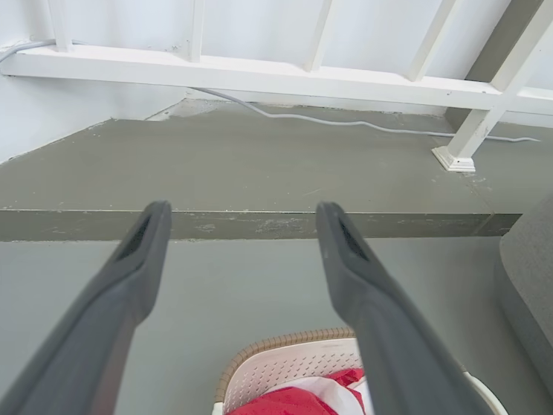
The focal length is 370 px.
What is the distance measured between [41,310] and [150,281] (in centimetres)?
52.1

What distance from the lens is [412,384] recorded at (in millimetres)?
64

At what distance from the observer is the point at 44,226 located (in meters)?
0.531

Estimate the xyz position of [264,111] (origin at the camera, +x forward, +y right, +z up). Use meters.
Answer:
(0.837, -0.028, 0.226)

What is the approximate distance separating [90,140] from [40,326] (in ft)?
1.119

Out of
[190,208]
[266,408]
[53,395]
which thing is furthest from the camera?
[190,208]

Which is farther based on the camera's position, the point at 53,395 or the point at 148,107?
the point at 148,107

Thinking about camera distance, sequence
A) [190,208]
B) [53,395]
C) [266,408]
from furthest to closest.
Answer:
1. [190,208]
2. [266,408]
3. [53,395]

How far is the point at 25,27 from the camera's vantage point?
1.495 feet

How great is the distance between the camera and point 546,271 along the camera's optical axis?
54.1 cm

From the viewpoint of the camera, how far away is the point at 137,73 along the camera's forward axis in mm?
519

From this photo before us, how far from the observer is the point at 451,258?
0.737m

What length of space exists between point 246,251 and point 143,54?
1.201 ft

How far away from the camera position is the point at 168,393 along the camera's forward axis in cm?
46.3

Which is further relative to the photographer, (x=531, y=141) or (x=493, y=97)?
(x=531, y=141)

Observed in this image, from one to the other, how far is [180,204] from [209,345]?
0.725 feet

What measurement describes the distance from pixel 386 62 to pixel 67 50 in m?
0.719

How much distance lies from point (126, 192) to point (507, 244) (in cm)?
61.9

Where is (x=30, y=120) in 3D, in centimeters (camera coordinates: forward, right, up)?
(54.9, -41.0, 14.5)

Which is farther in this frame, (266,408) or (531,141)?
(531,141)

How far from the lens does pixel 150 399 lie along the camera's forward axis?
45.2 centimetres

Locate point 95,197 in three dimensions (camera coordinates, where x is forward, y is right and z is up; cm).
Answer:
(55.2, -29.2, 1.6)

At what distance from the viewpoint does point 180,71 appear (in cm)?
53.3
